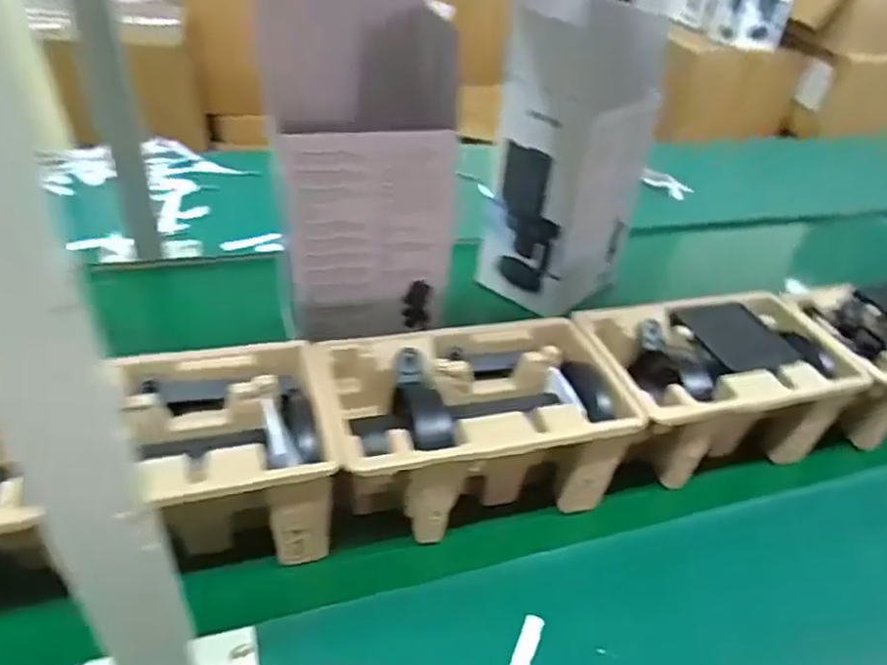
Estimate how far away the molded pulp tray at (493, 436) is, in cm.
53.9
